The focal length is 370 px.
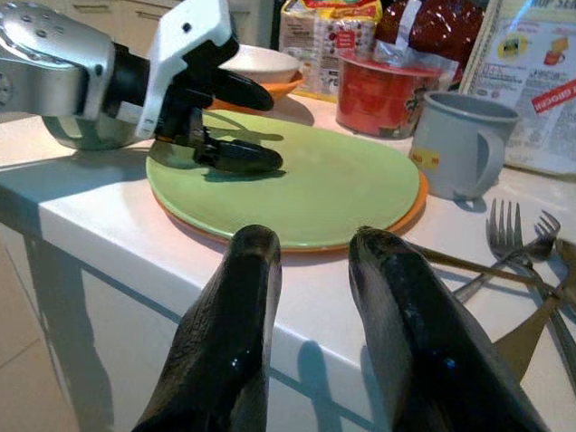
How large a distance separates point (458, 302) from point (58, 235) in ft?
0.859

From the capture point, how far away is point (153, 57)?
23.8 cm

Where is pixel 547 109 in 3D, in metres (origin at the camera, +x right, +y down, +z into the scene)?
(0.273, -0.113, 0.381)

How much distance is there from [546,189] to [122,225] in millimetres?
405

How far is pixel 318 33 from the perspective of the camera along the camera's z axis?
1.786ft

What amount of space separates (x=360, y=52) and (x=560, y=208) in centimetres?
33.9

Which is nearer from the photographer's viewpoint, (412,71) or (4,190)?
(4,190)

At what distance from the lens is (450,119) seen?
303 mm

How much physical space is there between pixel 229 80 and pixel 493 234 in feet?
0.789

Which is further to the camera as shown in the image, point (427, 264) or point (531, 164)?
point (531, 164)

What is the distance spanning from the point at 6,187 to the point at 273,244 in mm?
266

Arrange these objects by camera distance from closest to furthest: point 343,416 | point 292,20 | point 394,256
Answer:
point 394,256 < point 343,416 < point 292,20

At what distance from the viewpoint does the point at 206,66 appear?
0.231m

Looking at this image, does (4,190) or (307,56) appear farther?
(307,56)

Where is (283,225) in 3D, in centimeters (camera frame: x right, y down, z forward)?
(-0.3, 0.6, 24.2)

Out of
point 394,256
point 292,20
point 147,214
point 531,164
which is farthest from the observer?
point 292,20

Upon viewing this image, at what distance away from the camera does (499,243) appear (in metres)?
0.268

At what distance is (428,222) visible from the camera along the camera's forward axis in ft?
0.943

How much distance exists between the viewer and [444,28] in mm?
467

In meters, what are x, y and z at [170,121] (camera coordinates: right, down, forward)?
(-0.082, -0.066, 0.255)

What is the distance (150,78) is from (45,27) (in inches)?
2.57

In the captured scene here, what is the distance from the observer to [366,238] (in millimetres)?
91

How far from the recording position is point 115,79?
23.7cm
